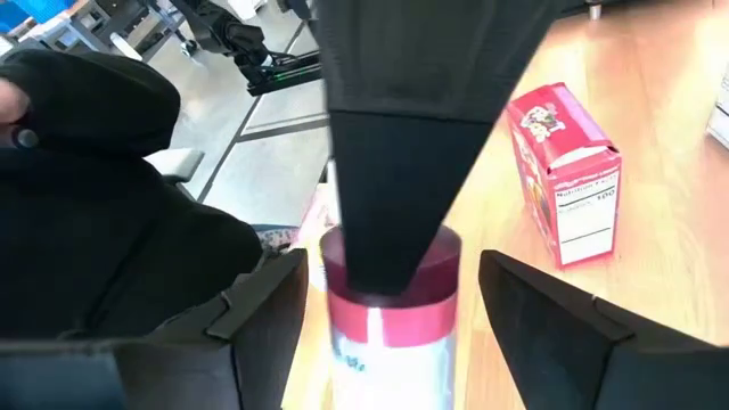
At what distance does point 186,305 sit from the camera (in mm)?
561

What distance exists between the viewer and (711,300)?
0.240 metres

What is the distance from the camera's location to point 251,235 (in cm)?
77.9

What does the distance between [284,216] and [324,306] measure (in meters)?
1.442

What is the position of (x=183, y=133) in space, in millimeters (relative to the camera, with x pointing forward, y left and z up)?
(2949, 1430, 548)

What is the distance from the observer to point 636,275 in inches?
10.54

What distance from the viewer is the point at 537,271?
0.291ft

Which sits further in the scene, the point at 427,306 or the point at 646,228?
the point at 646,228

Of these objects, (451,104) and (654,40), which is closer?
(451,104)

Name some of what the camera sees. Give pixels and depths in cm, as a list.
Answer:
- small red box (566, 171): 20.7 cm

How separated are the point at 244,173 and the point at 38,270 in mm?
1774

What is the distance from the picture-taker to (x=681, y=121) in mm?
320

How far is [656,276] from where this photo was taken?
10.30 inches

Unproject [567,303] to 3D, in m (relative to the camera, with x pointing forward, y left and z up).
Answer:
(0.071, -0.040, -0.020)

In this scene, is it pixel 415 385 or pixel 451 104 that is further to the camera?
pixel 415 385

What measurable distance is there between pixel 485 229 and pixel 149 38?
405.0cm

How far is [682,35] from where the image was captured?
372 mm

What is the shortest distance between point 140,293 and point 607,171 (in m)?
0.566
